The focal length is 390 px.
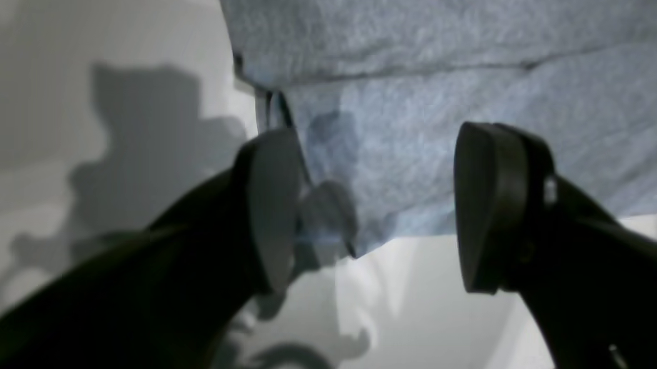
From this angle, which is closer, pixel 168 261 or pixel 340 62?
pixel 168 261

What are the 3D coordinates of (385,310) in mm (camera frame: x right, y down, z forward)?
(36, 77, 235)

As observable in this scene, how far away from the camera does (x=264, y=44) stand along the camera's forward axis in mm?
216

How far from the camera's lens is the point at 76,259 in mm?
207

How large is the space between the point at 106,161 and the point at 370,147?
134 mm

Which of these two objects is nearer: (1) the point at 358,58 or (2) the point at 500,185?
(2) the point at 500,185

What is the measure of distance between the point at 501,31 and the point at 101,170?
244mm

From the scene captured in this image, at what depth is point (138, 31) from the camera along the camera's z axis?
21.1 cm

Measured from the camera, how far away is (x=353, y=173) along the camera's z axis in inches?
8.85

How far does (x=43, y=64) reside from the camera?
0.207 metres

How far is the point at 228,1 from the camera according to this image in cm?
21.4

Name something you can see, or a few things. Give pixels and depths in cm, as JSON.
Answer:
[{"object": "t-shirt", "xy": [493, 15], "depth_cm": 23.9}, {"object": "table", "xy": [28, 222], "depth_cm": 20.6}]

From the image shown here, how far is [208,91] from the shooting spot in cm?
21.3

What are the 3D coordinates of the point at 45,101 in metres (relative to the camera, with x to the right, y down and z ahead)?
(-0.134, -0.040, 0.207)

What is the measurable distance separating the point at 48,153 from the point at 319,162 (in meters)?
0.129

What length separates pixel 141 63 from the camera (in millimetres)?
211

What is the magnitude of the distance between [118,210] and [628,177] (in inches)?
12.94

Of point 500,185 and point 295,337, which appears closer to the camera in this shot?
point 500,185
